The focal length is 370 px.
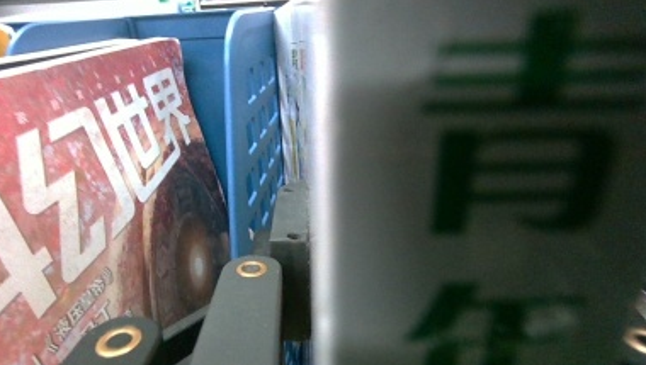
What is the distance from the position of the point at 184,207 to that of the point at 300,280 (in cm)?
10.3

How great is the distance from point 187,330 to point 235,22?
0.325 ft

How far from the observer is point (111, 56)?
134 mm

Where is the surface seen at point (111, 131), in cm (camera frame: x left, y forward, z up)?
(7.3, 12.4, 1.8)

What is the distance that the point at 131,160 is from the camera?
13.4 centimetres

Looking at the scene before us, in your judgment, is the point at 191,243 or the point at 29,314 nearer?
the point at 29,314

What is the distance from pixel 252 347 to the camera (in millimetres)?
61

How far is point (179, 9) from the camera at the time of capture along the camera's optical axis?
51.77 inches

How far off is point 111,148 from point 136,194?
0.065 ft

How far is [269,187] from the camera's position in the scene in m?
0.17

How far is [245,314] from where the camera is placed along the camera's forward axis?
0.07 m

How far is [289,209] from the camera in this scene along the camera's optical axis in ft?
0.35

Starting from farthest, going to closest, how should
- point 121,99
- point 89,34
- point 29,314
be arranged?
1. point 89,34
2. point 121,99
3. point 29,314

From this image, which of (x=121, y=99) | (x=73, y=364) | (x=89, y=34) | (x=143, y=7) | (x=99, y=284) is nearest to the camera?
(x=73, y=364)

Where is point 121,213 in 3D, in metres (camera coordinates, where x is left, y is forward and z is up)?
(0.069, 0.122, -0.010)

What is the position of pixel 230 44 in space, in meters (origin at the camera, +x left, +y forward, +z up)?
(0.031, 0.122, 0.046)

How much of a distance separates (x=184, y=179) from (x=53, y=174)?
8.7 cm

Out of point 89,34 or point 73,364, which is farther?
point 89,34

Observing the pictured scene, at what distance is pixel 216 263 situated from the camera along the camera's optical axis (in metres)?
0.21

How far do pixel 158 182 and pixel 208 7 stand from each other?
1633 millimetres

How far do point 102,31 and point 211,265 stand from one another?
13.1 centimetres

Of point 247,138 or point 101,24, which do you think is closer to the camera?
point 247,138

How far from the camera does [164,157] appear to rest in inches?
6.44
